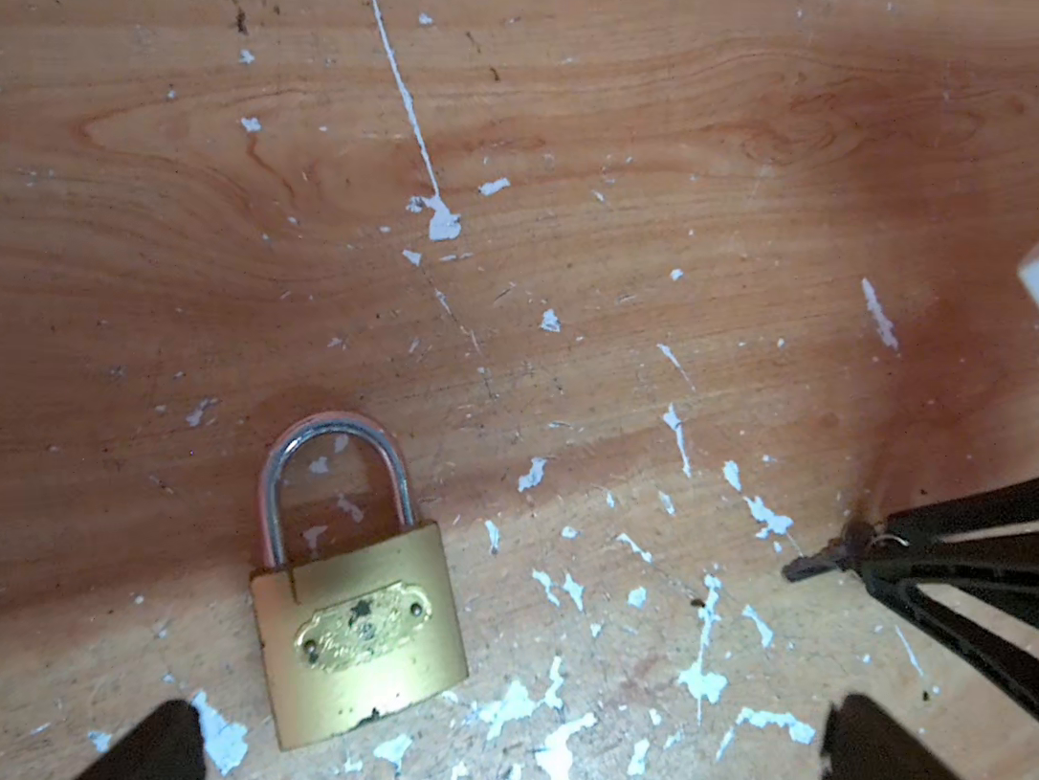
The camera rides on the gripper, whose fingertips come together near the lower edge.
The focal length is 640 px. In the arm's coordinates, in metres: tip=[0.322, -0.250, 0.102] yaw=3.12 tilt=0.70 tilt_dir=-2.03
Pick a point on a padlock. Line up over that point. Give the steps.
Padlock: at (358, 614)
Spot straight below the gripper: (405, 626)
Gap right in the image ≈ -0.012 m
Gap up in the image ≈ 0.003 m
Image right, in the arm's axes = (cos(yaw), sin(yaw)) = (cos(3.12), sin(3.12)) = (-1.000, 0.022)
Image up, in the arm's axes = (-sin(yaw), cos(yaw)) = (-0.022, -1.000)
Move = gap right * image right + gap up * image up = -0.012 * (-1.000, 0.022) + 0.003 * (-0.022, -1.000) = (0.012, -0.003) m
Goal = tip + move = (0.322, -0.250) + (0.012, -0.003) = (0.334, -0.253) m
Distance to move = sqrt(0.012^2 + (-0.003)^2) = 0.012 m
Already lined up (within 0.02 m)? 0.012 < 0.02, so yes
